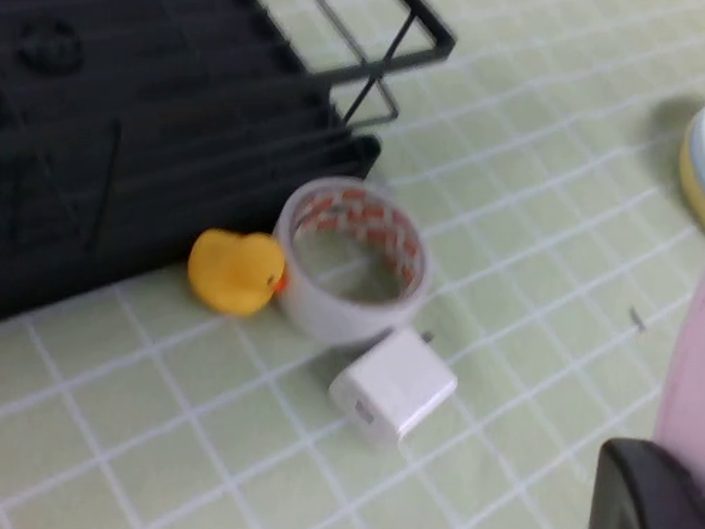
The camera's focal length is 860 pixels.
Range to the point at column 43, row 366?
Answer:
about 16.3 inches
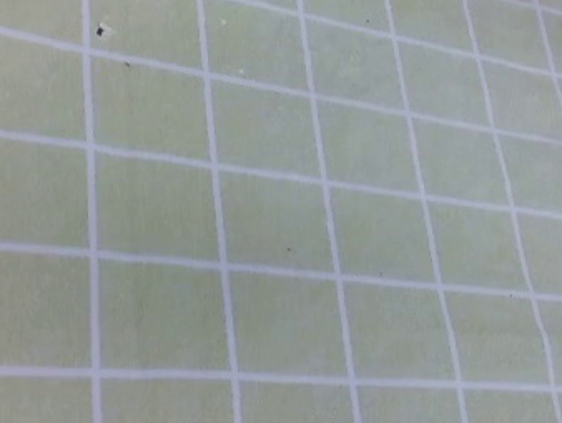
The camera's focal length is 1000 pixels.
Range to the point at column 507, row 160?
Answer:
about 17.8 inches
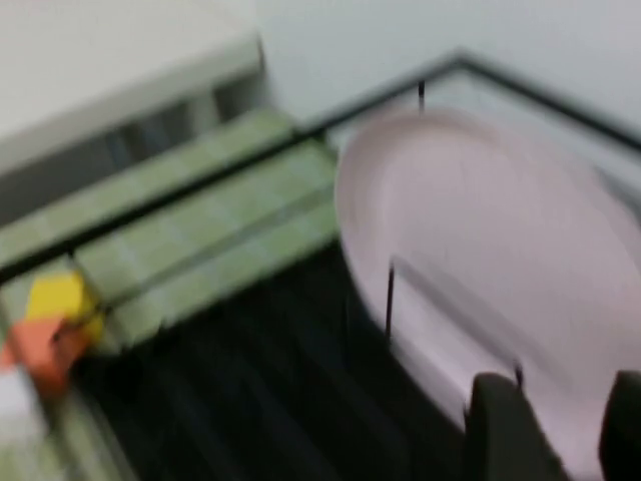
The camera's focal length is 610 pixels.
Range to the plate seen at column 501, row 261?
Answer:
about 10.4 inches
